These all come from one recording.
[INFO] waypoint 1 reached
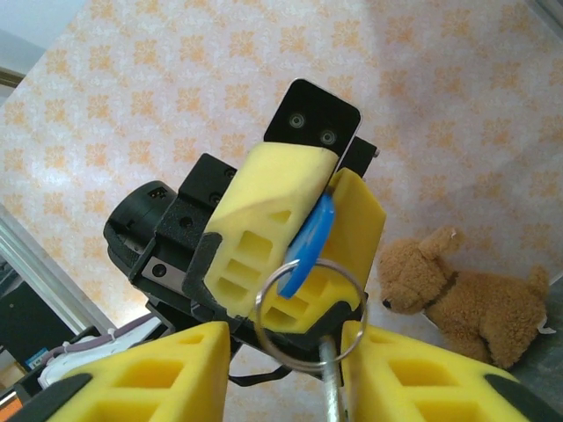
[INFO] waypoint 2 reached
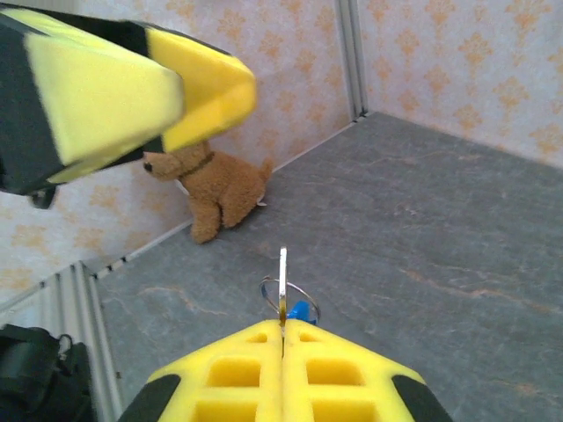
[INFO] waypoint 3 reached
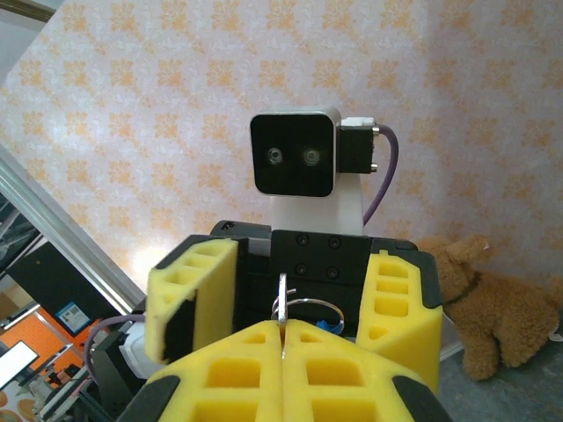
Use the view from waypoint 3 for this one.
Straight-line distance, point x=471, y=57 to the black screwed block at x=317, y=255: 0.557 m.
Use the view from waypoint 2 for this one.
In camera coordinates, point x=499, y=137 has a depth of 0.611 m.
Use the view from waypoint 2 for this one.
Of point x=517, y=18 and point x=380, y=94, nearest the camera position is point x=517, y=18.
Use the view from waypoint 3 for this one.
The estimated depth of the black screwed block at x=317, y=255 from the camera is 0.173 m.
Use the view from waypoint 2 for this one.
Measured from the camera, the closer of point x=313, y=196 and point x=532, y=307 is point x=532, y=307.
